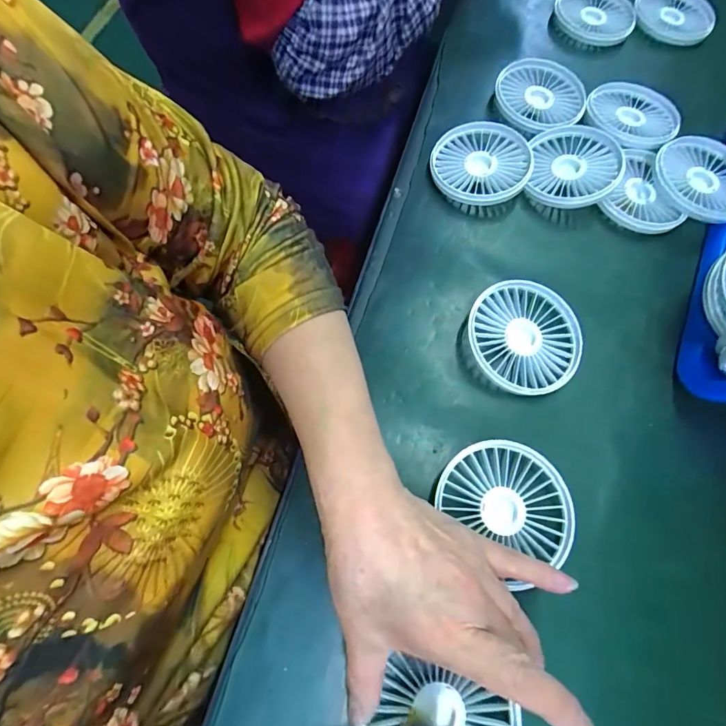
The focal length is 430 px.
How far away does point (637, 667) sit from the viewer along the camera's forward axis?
0.267 meters

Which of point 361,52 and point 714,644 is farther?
point 361,52

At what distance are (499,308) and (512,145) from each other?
0.170 meters

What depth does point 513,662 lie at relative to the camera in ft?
0.651

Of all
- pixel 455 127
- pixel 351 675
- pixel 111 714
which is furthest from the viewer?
pixel 455 127

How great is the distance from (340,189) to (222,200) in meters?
0.431

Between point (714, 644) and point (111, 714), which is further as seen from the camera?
point (714, 644)

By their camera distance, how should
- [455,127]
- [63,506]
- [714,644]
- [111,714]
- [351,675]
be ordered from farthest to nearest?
1. [455,127]
2. [714,644]
3. [351,675]
4. [111,714]
5. [63,506]

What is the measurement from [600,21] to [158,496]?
2.122 feet

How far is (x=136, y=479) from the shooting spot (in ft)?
0.578

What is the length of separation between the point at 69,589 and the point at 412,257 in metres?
0.300

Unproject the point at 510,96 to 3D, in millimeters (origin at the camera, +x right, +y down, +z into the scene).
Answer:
(151, -272, 427)

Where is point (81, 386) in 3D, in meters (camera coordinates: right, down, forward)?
(-0.101, 0.008, 0.160)

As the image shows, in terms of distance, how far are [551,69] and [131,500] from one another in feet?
1.737

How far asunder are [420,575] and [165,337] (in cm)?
16.3

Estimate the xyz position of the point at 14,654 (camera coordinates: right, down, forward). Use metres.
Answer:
(-0.121, 0.102, 0.157)

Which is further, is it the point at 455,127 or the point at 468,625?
the point at 455,127

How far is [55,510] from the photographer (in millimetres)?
152

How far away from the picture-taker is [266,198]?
0.274 meters

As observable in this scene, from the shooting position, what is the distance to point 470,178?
0.380 metres

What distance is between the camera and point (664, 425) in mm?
317

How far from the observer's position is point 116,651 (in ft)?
0.606

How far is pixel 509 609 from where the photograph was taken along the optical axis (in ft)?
0.767
